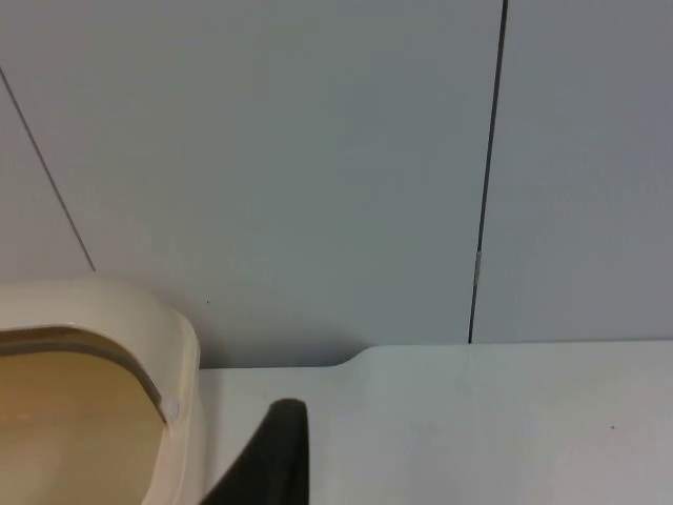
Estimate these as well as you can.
range to the spot at (610, 244):
61.9 cm
nearer of the spot at (569, 259) and the spot at (61, 337):
The spot at (61, 337)
closer to camera (the spot at (317, 118) vs the spot at (657, 265)):
The spot at (317, 118)
the spot at (348, 173) camera range:
56.5 cm
